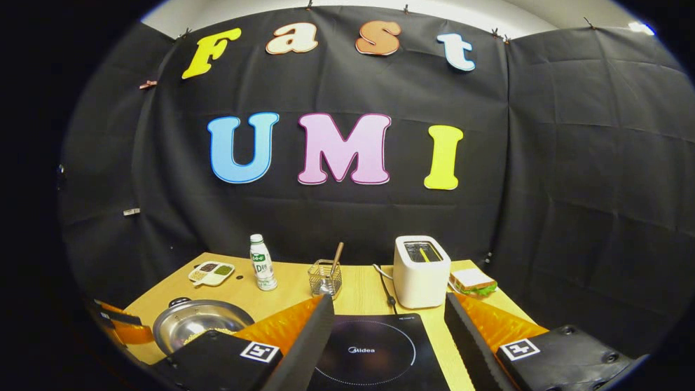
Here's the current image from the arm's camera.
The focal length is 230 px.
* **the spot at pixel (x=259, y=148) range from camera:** 875 mm
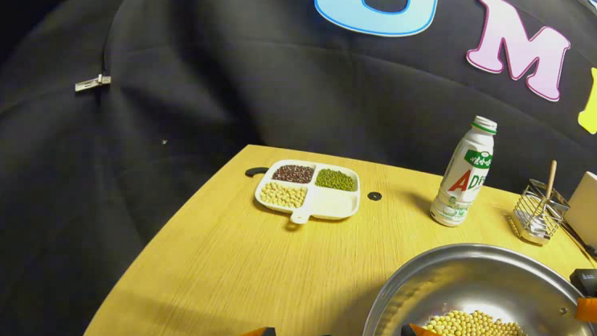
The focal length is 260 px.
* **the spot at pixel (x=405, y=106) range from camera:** 576 mm
